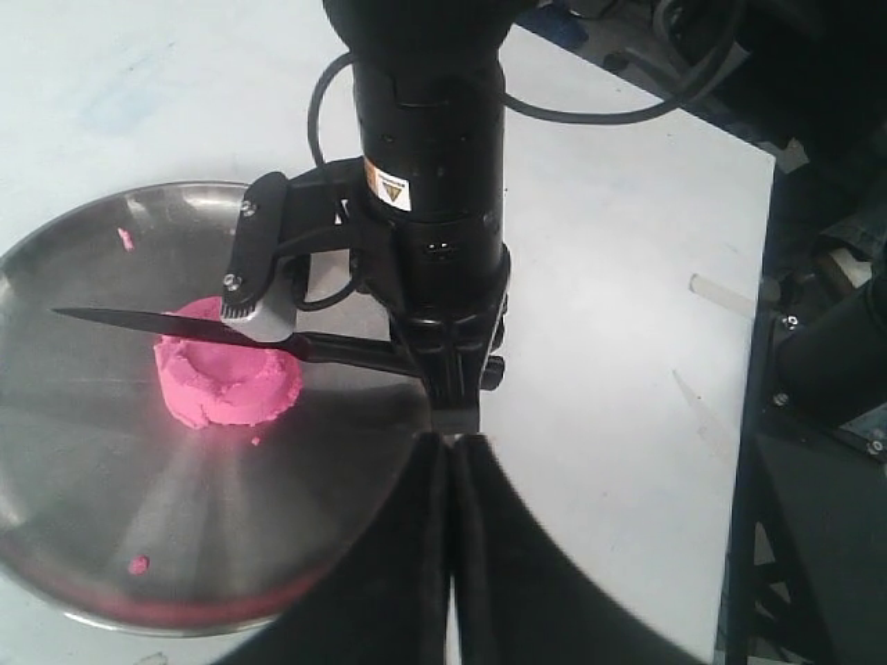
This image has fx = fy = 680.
Operator: Guess the length of the pink dough. Tell me briefly.
Robot: 7.0 cm or so.
Operator: how far is the pink dough at (229,378) from the steel plate at (83,485) in real life
Answer in a sentence.
Robot: The distance is about 8.1 cm.
Operator: From this photo, how wide is the pink dough? Answer in a sentence.
Robot: It measures about 4.0 cm.
